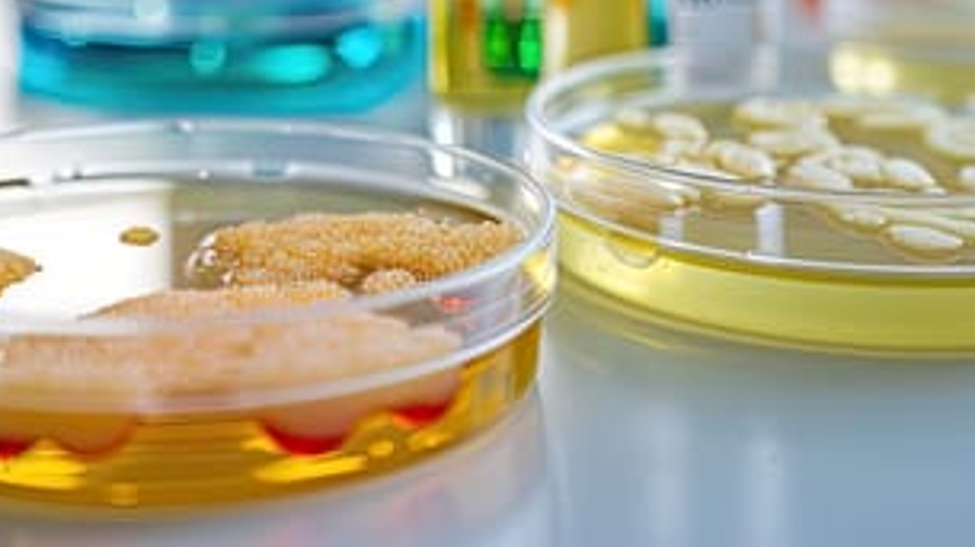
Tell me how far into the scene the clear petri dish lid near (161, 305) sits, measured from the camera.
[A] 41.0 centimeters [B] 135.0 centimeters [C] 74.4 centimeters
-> A
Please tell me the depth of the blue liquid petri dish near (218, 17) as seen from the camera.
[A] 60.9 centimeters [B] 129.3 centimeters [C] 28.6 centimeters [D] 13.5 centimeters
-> A
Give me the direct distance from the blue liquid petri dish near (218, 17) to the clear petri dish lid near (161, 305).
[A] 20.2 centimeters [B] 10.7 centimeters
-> A
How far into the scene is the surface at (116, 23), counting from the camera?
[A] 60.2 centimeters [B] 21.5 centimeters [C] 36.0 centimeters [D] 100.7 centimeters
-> A
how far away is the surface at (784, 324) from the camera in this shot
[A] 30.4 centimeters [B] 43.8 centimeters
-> B
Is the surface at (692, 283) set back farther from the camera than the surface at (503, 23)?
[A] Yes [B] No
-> B
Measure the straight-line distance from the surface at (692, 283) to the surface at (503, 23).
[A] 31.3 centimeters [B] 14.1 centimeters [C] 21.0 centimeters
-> B
